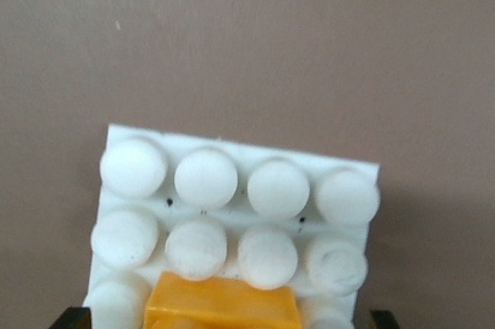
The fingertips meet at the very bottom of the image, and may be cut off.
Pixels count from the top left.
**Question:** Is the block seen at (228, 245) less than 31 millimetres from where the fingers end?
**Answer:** nope

